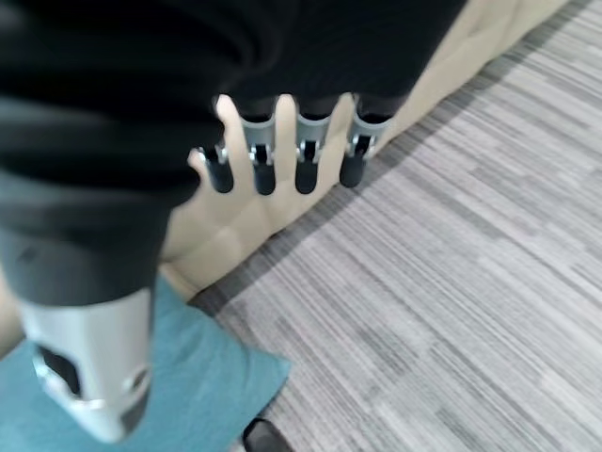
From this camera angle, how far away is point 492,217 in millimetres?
605

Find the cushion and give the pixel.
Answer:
(189, 396)

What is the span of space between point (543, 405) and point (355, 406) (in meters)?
0.289

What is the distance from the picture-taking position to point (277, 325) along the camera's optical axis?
54.6cm

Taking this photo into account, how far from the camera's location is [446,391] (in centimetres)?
47.6

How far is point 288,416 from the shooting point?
47.8cm

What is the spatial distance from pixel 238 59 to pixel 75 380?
78 mm

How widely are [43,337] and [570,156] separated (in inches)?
36.20

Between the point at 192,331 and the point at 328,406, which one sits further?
the point at 328,406

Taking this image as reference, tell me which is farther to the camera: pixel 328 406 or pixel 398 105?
pixel 328 406

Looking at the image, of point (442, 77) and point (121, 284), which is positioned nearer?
point (121, 284)

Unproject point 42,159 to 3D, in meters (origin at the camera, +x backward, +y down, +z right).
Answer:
(-0.050, -0.013, -0.041)

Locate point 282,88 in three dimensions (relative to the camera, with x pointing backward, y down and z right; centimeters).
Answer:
(-7.6, -3.8, -0.1)

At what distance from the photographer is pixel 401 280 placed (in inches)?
22.19

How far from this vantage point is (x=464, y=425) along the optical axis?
45.4cm

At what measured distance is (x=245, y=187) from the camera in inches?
16.30

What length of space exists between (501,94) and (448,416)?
760 mm

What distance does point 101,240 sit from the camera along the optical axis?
56 mm
